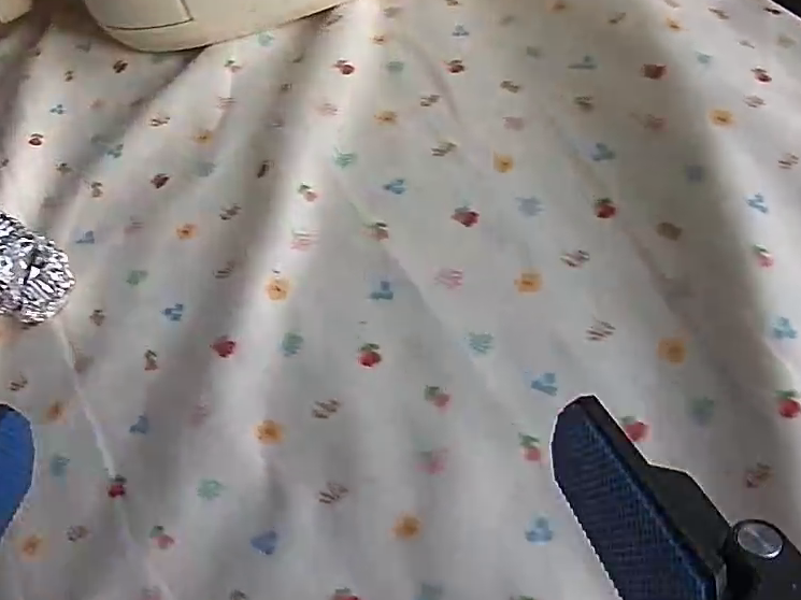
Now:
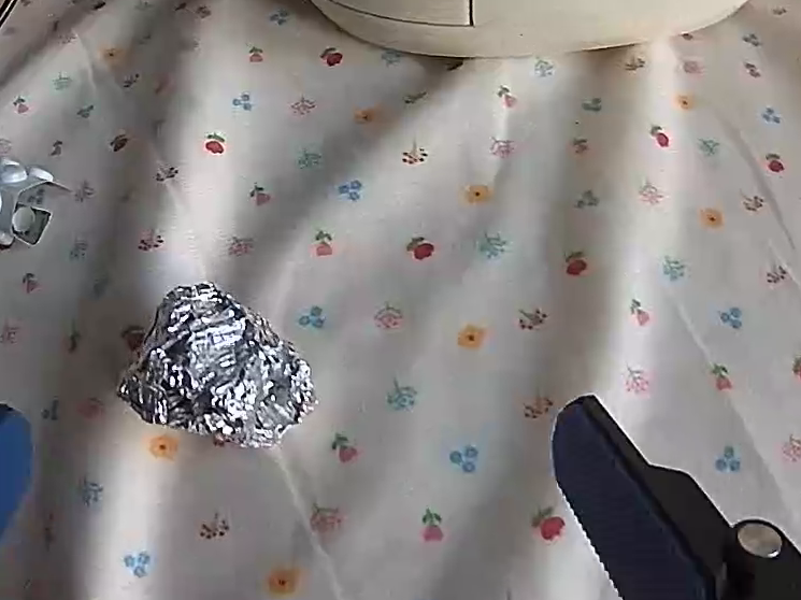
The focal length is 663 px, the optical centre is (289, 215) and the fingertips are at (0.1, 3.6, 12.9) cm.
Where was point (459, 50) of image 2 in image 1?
[196, 40]
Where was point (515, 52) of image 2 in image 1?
[242, 32]
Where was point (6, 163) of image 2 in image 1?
out of view
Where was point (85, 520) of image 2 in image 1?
out of view
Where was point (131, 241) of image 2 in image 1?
out of view
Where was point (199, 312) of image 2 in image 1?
out of view
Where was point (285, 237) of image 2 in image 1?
[75, 190]
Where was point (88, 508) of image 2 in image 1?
out of view
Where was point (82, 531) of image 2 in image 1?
out of view
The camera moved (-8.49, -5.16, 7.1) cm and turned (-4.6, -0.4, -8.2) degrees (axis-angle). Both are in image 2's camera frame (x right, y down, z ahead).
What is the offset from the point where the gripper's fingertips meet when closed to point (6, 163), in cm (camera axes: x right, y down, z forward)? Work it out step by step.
In image 1: out of view, so can't triangulate
Depth ≈ 22.7 cm
Right of the camera ≈ -10.4 cm
Down from the camera ≈ -1.9 cm
From the fingertips = (right, down, depth) − fingertips = (-10.4, -1.9, 22.7) − (0.1, 3.6, 12.9) = (-10.5, -5.5, 9.8) cm
Between the fingers? no
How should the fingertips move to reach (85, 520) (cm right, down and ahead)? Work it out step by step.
In image 1: out of view, so can't triangulate
Depth ≈ 15.5 cm
Right of the camera ≈ -5.4 cm
Down from the camera ≈ 8.0 cm
From the fingertips = (right, down, depth) − fingertips = (-5.4, 8.0, 15.5) − (0.1, 3.6, 12.9) = (-5.5, 4.4, 2.6) cm
Between the fingers? no
